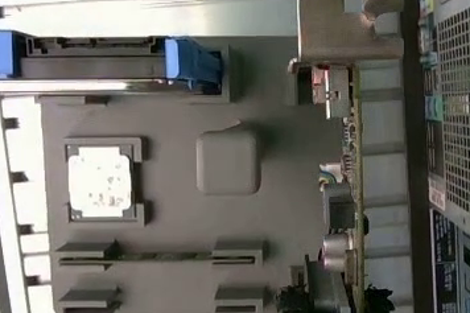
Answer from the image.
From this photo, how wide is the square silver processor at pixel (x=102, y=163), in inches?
1.8 inches

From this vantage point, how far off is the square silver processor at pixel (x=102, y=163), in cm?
36.3 centimeters

